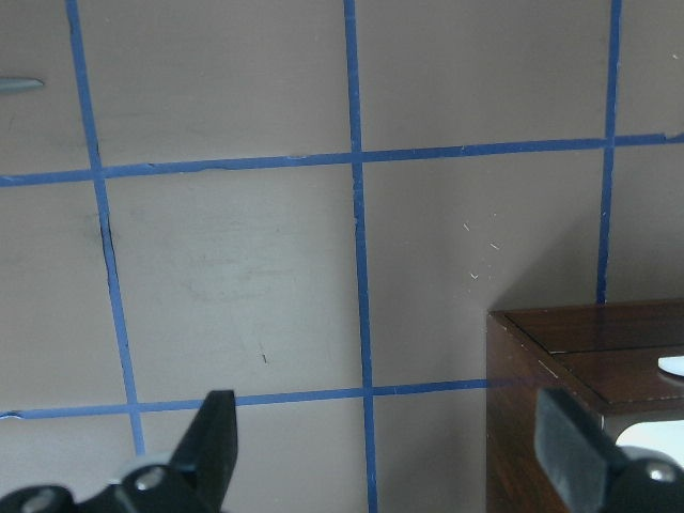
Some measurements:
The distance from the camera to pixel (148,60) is 441 millimetres.
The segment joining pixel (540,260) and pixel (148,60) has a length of 409 millimetres.
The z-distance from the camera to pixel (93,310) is 487 millimetres.
